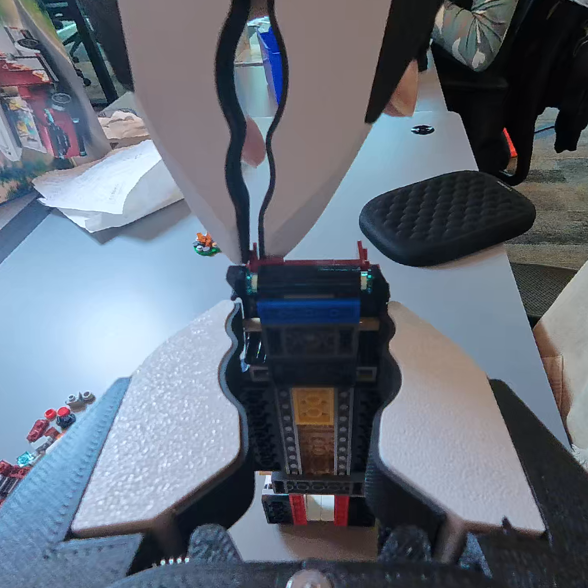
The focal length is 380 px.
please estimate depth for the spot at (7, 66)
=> 53.1 cm.
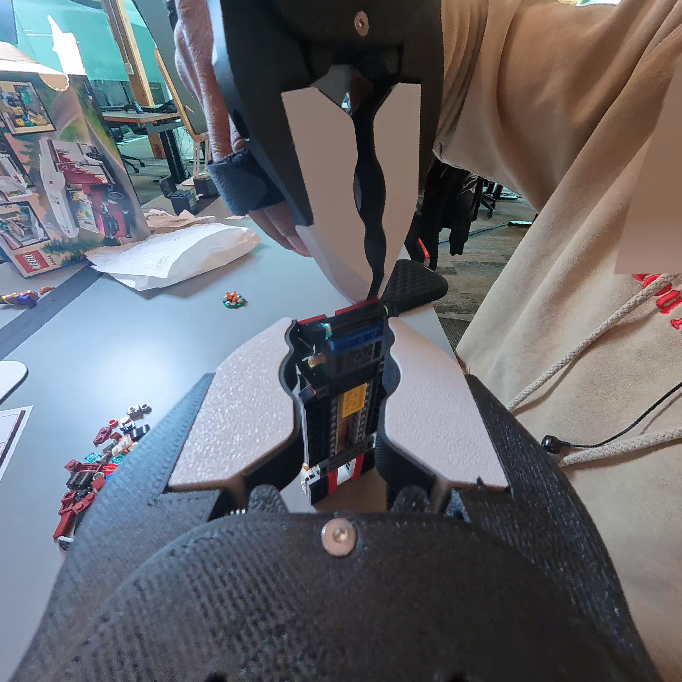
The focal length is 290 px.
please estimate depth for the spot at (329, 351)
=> 13.6 cm.
